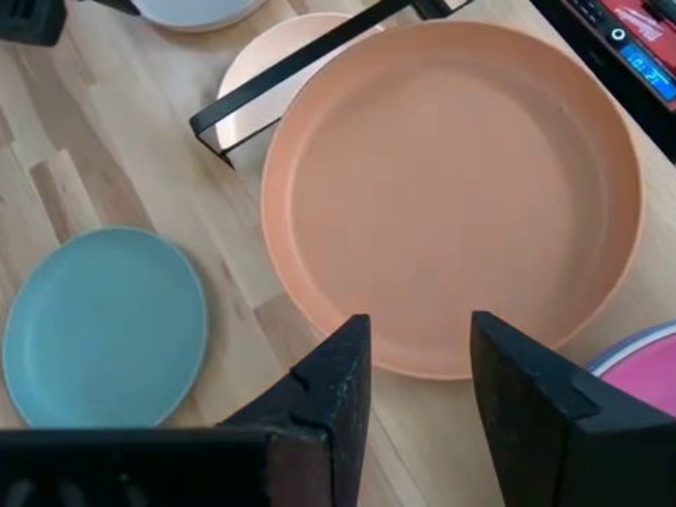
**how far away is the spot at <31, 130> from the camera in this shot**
around 20 inches

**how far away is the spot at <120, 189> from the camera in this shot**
around 18 inches

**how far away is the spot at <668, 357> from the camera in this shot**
around 7 inches

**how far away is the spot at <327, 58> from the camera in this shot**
around 10 inches

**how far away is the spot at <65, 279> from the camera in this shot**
around 18 inches

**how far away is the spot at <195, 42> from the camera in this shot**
around 19 inches

